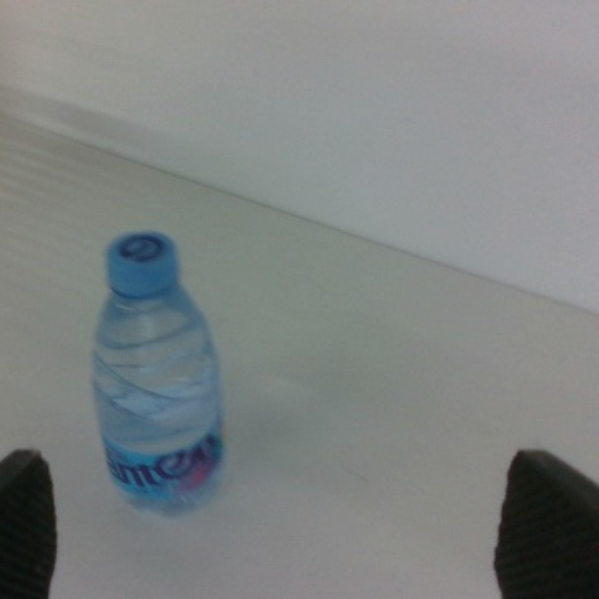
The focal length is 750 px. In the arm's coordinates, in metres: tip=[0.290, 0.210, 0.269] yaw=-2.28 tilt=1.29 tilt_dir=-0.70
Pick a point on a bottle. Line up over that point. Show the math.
Bottle: at (158, 381)
Where the gripper would land: below the image
Gap right in the image ≈ -0.049 m
Gap up in the image ≈ 0.178 m
Image right, in the arm's axes = (cos(yaw), sin(yaw)) = (cos(-2.28), sin(-2.28)) = (-0.651, -0.759)
Image up, in the arm's axes = (-sin(yaw), cos(yaw)) = (0.759, -0.651)
Move = gap right × image right + gap up × image up = -0.049 × (-0.651, -0.759) + 0.178 × (0.759, -0.651) = (0.167, -0.079) m
Goal = tip + move = (0.290, 0.210) + (0.167, -0.079) = (0.457, 0.131) m
Distance to move = √(0.167² + (-0.079)²) = 0.185 m
Lined up already (within 0.02 m)? 0.185 ≥ 0.02, so no
